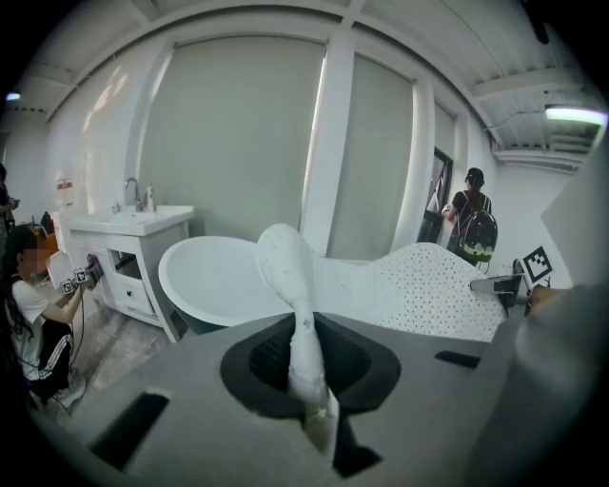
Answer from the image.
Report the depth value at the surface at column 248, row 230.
around 1125 mm
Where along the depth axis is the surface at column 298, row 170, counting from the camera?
around 1038 mm
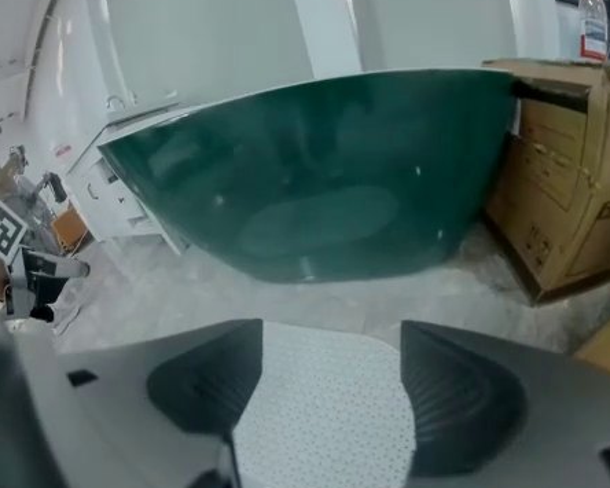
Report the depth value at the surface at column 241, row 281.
around 799 mm
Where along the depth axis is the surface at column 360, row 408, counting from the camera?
around 370 mm
